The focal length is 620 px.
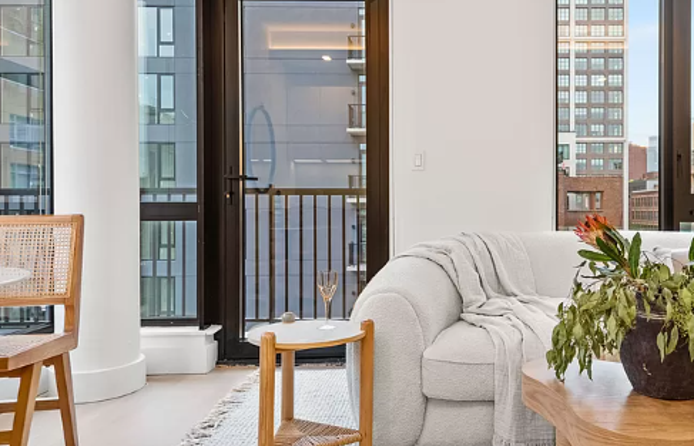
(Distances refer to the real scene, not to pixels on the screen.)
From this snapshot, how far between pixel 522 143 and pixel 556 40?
609mm

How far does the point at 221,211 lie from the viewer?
141 inches

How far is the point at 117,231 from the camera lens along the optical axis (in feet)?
10.2

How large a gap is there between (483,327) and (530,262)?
0.78m

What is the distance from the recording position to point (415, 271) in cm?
235

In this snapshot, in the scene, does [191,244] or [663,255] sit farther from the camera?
[191,244]

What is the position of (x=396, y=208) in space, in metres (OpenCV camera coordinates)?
(0.28, -0.08, 3.35)

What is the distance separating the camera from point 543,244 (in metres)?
2.92

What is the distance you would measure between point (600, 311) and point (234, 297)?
8.41 feet

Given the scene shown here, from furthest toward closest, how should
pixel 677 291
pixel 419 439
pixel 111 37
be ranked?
1. pixel 111 37
2. pixel 419 439
3. pixel 677 291

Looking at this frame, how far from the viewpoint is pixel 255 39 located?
358 centimetres

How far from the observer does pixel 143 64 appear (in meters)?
3.56

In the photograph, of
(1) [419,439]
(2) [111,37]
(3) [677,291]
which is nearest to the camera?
(3) [677,291]

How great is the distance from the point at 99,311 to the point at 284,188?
1107mm

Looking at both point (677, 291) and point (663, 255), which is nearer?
point (677, 291)

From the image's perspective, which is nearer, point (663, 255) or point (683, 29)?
point (663, 255)

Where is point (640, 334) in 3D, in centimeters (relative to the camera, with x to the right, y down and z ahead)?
(67, 25, 131)

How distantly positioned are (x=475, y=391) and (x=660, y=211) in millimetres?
1895

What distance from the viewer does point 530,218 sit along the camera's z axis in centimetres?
324

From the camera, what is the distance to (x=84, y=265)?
3025mm

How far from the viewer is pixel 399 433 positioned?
2112mm

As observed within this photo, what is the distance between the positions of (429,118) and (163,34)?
59.7 inches

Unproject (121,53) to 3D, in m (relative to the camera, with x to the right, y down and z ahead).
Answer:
(-1.02, -0.79, 3.10)
